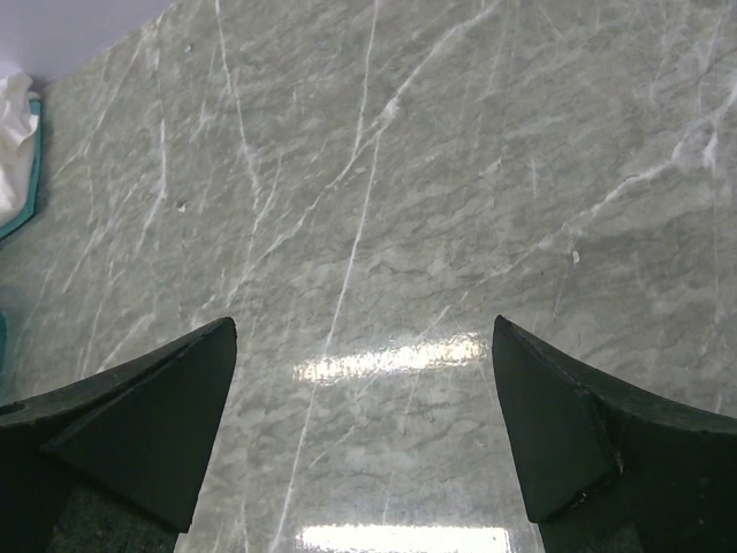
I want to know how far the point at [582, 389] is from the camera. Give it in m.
Approximately 0.086 m
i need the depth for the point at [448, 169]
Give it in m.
Approximately 0.324 m
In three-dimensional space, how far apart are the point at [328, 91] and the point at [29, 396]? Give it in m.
Approximately 0.461 m
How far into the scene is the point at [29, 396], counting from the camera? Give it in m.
Approximately 0.493 m
